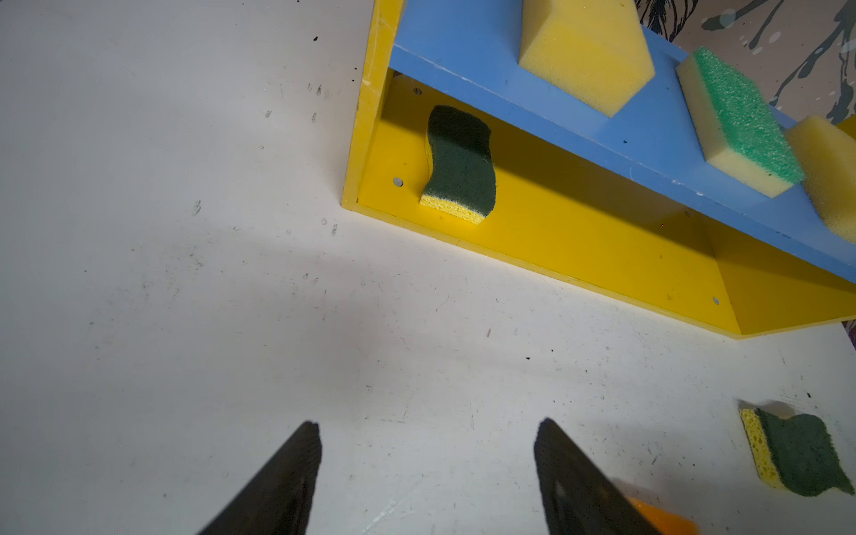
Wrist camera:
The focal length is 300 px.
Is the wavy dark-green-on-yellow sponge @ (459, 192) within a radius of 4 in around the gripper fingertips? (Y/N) N
